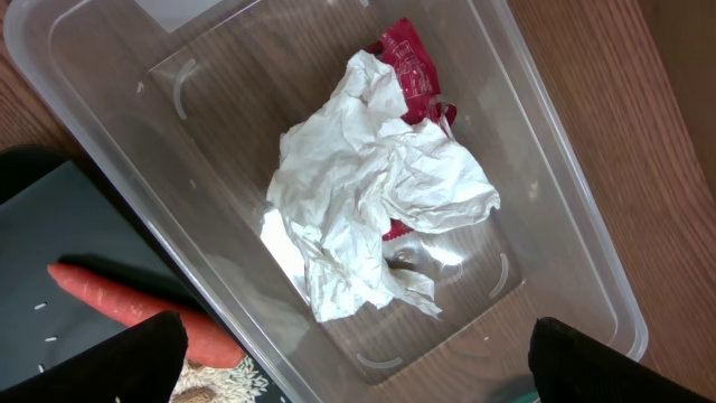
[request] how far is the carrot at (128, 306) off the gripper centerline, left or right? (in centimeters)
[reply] 15 centimeters left
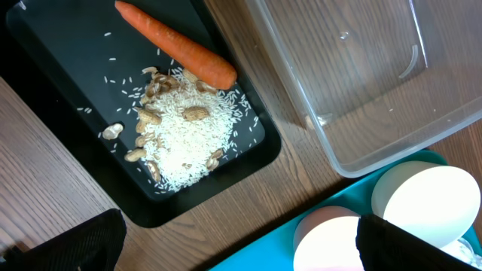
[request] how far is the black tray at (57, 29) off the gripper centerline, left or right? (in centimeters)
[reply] 18 centimeters left
